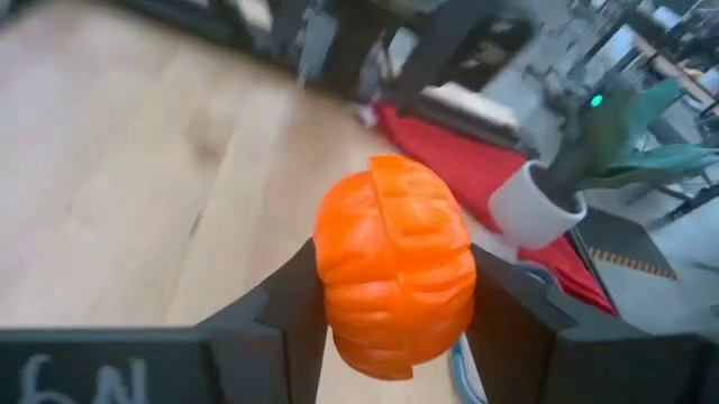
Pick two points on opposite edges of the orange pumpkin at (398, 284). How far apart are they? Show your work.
True size ≈ 5.2 cm
Endpoints: (375, 158), (414, 364)
Size in pixels = √((414 − 375)² + (364 − 158)²) = 210 px
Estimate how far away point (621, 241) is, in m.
2.433
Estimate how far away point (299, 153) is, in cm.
42.1
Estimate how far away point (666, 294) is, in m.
2.246
